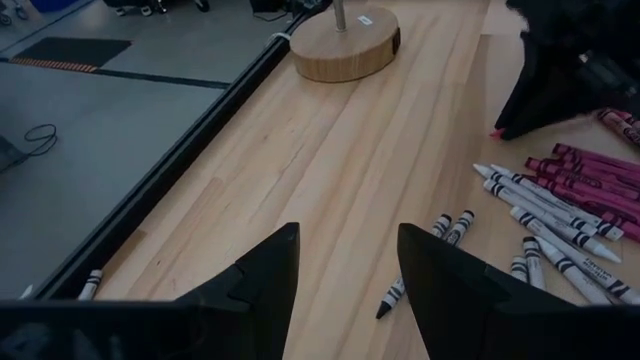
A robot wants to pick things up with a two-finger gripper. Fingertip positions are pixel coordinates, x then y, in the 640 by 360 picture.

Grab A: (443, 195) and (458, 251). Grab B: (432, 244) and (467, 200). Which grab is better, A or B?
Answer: B

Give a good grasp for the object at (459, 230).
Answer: [[430, 254], [481, 199]]

